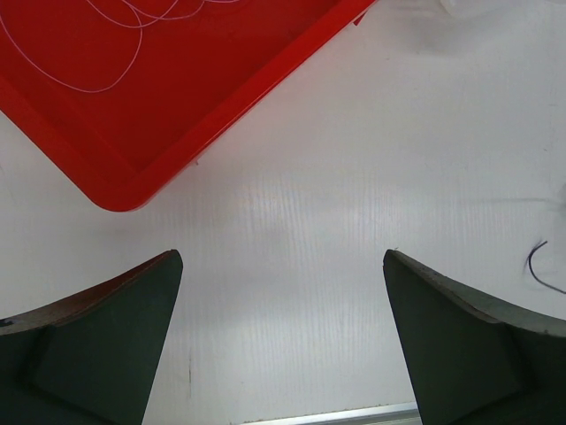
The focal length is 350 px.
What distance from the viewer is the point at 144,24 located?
0.874ft

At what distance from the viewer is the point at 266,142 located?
284 mm

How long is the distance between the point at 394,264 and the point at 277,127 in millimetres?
184

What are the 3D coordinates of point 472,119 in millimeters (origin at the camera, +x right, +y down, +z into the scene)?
(186, -92, 306)

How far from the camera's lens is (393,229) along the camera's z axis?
29.9cm

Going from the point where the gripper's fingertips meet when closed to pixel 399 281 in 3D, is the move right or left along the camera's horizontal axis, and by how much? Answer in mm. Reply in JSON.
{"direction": "right", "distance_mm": 50}

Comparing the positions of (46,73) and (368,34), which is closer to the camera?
(46,73)

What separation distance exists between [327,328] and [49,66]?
0.984ft

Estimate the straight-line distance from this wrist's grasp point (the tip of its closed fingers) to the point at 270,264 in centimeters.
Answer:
13.8

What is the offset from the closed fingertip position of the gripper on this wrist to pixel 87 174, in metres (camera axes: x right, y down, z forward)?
(-0.101, -0.043, 0.045)

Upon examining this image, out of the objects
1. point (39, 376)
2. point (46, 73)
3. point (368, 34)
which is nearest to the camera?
point (39, 376)

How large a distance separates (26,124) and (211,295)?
16.9cm

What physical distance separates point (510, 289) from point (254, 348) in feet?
0.81

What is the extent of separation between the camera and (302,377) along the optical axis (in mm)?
293

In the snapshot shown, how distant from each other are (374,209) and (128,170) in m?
0.20

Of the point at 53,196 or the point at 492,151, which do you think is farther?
the point at 492,151

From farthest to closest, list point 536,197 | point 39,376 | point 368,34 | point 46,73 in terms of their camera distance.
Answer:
point 536,197 > point 368,34 > point 46,73 > point 39,376

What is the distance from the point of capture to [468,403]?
0.259ft

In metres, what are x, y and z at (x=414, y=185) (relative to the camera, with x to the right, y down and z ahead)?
(0.127, -0.031, 0.300)

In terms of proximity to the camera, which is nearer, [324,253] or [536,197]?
[324,253]

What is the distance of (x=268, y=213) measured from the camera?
286 mm

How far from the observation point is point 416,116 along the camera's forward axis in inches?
11.80

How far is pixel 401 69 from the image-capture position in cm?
29.7

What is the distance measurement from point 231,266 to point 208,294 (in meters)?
0.03

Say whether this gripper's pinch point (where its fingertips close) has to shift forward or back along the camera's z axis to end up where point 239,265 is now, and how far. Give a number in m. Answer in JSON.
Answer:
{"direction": "forward", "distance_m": 0.134}

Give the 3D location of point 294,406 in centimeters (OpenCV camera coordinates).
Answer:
(2.1, 15.9, 29.3)

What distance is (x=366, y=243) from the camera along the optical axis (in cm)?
29.6
